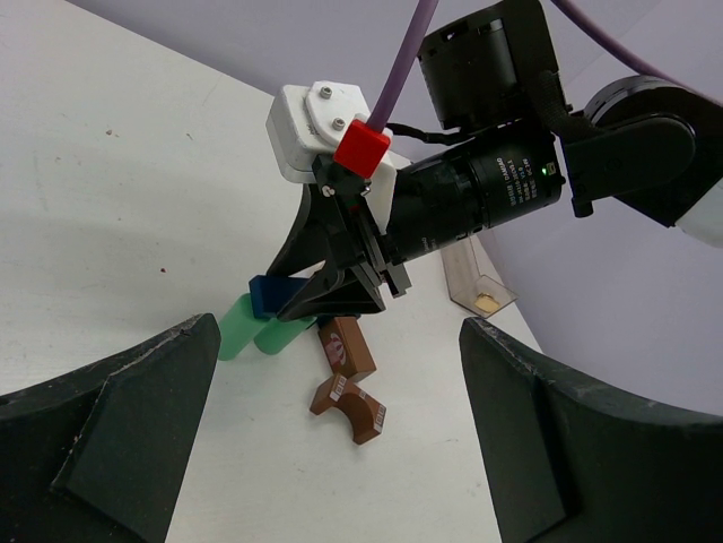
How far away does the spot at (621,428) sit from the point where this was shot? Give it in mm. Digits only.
60
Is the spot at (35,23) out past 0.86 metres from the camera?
no
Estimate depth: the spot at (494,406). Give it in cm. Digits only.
11.4
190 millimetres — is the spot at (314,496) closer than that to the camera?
no
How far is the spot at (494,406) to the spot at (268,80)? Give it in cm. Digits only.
66.9
